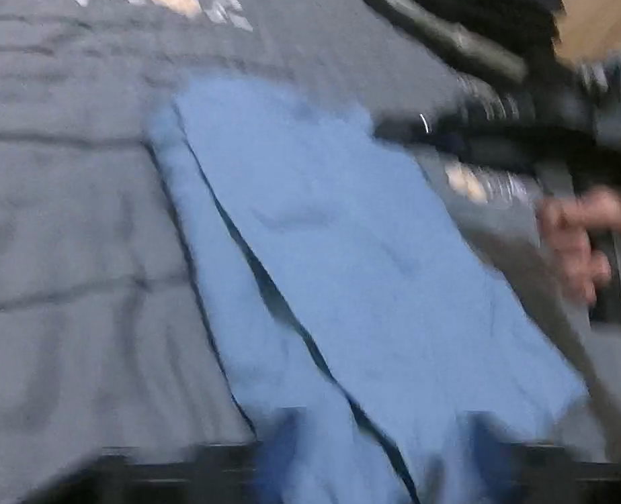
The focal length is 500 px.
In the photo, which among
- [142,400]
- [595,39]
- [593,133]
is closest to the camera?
[142,400]

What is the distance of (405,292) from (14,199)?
0.20 meters

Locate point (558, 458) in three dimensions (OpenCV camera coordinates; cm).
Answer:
(5.0, 4.2, 8.6)

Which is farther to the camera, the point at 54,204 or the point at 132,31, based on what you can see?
the point at 132,31

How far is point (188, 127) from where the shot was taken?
26.5cm

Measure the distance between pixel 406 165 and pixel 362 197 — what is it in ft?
0.26

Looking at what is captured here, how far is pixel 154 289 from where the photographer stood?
0.22 meters

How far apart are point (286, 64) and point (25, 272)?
0.35 meters

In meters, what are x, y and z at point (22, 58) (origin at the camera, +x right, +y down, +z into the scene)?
(-0.200, -0.135, 0.283)

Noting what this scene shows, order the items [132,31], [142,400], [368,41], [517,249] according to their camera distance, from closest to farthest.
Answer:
[142,400]
[132,31]
[517,249]
[368,41]

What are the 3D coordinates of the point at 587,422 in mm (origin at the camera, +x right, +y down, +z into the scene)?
(204, 126, 316)

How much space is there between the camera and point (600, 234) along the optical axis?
27.2 centimetres

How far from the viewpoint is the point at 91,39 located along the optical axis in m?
0.34

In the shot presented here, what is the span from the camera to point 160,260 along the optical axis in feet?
0.77

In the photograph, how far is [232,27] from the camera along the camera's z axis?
0.47 meters

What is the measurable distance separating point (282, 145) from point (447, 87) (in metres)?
0.47

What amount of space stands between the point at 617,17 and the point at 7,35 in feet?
5.59

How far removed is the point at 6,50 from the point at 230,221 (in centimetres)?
22.1

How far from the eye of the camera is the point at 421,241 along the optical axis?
28.9 centimetres

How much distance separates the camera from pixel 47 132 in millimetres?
252

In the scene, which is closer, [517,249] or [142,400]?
[142,400]

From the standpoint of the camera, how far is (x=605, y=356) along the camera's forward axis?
38.5cm

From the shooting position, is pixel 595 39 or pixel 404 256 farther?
pixel 595 39
